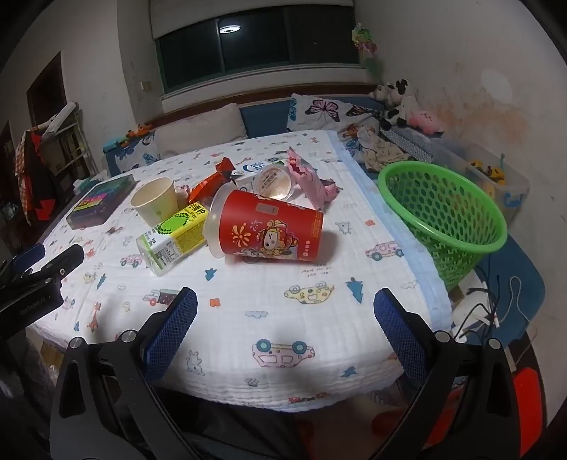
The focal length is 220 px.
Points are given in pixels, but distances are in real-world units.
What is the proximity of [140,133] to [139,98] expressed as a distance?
1.410ft

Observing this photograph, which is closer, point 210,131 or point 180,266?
point 180,266

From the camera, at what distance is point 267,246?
0.732 ft

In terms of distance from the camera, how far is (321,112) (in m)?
1.18

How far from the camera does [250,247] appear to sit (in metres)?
0.23

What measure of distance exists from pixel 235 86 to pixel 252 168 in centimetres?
186.0

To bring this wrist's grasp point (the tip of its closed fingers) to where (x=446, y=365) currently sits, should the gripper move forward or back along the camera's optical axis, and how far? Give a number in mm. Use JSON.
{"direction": "back", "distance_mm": 84}

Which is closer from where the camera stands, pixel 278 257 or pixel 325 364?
pixel 325 364

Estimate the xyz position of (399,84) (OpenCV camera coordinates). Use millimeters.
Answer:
(712, -904, 1003)

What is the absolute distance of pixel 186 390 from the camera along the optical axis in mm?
172

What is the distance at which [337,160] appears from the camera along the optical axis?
1.512 ft

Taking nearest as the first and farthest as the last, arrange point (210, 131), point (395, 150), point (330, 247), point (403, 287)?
point (403, 287)
point (330, 247)
point (395, 150)
point (210, 131)

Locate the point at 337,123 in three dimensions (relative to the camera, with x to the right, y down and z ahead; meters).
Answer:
(0.314, -0.637, 1.191)

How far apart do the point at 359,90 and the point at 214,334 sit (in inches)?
72.73

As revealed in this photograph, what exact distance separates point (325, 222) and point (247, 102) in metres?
1.56

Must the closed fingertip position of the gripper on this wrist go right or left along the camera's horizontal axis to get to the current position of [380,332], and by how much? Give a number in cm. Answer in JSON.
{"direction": "right", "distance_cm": 8.7}

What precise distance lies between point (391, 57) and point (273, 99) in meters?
1.01

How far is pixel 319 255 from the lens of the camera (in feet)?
0.84

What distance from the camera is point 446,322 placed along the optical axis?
167 millimetres

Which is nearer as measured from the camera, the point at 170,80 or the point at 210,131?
the point at 210,131

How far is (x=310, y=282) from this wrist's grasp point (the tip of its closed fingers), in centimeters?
10.5

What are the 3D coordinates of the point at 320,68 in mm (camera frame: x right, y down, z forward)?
(333, -1515, 1645)

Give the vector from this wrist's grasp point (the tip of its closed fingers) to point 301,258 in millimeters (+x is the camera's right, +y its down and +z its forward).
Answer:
(16, -4, 101)

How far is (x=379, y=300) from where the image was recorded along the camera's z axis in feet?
0.33

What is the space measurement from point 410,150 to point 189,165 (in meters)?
1.09

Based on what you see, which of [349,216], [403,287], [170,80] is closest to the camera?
[403,287]

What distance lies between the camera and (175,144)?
1.19 metres
